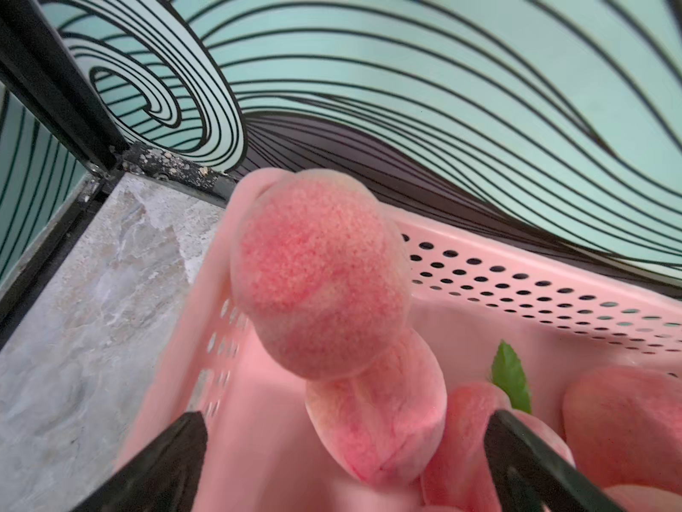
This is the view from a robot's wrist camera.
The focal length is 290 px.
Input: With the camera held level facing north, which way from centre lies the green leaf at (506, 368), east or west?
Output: East.
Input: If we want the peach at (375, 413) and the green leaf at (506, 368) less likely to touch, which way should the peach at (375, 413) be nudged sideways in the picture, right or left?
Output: Left.
